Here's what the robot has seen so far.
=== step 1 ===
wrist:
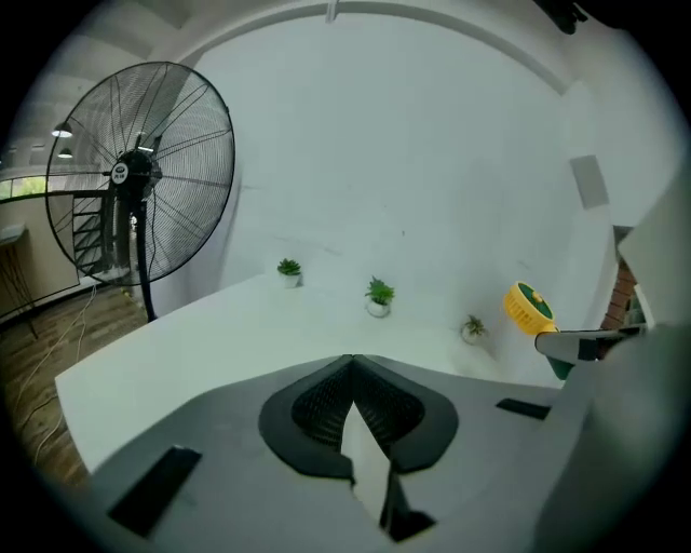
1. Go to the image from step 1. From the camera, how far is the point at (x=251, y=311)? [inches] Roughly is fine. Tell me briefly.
13 inches from the camera.
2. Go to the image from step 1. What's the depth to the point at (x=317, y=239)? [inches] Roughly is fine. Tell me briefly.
Estimated at 19 inches.
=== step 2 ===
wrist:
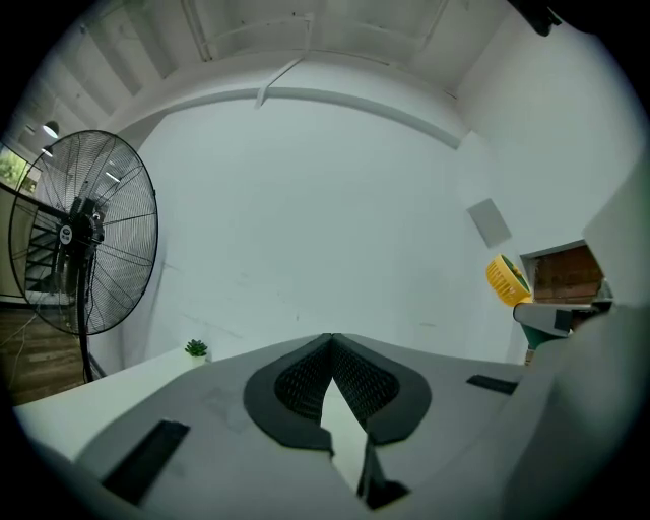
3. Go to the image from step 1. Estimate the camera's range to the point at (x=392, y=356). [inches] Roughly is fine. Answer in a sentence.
It's roughly 12 inches from the lens.
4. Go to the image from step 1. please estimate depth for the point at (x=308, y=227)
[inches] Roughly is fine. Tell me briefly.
Depth: 19 inches.
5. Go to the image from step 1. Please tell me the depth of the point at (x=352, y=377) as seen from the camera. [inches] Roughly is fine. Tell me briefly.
Depth: 4 inches.
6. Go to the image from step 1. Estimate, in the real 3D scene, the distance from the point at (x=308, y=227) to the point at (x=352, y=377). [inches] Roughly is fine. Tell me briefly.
Roughly 18 inches.
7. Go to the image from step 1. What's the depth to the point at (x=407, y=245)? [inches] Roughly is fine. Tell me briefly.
Roughly 18 inches.
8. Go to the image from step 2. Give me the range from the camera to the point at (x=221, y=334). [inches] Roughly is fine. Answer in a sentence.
That's 16 inches.
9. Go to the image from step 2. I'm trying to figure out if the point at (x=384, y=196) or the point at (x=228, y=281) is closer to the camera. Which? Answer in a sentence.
The point at (x=228, y=281) is closer to the camera.
